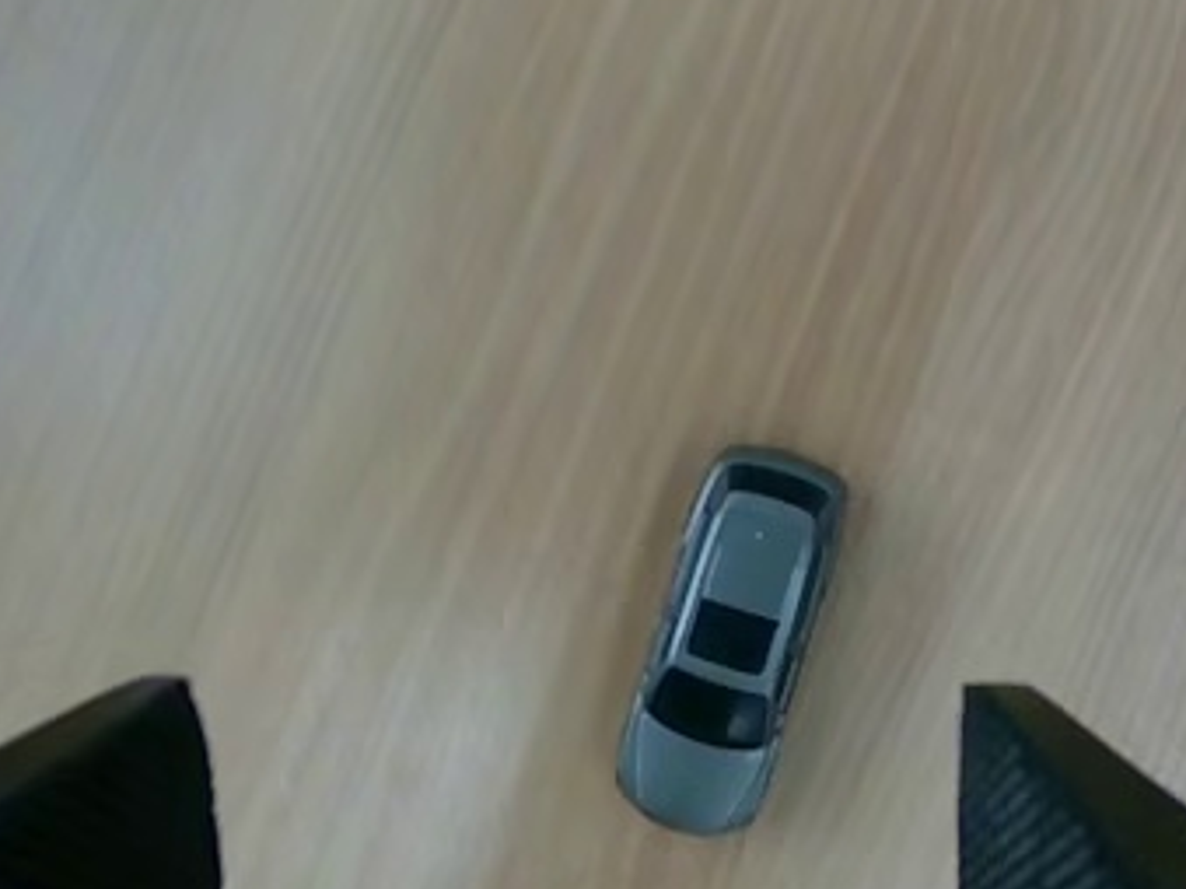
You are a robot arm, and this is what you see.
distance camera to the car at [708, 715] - 23.0 centimetres.
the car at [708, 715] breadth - 2.6 centimetres.
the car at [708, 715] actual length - 6.7 centimetres.
